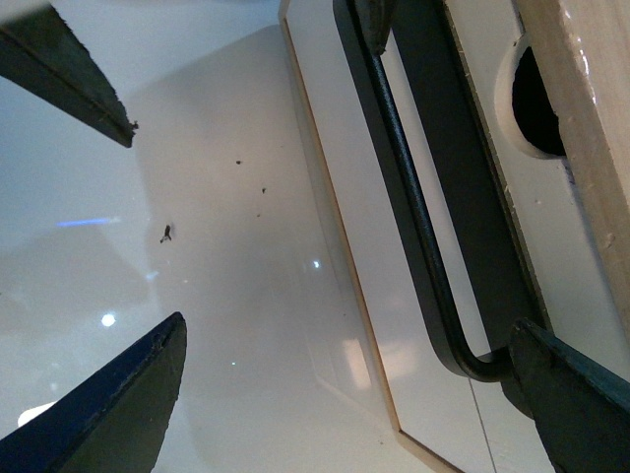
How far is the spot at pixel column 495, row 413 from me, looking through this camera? 17.0 cm.
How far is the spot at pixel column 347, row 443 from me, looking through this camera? 29.3 cm.
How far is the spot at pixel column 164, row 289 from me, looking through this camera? 27.2 cm.
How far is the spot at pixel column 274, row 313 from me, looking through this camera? 29.2 cm.
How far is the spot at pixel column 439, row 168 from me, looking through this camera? 14.5 cm.
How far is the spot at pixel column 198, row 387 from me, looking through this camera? 26.9 cm.
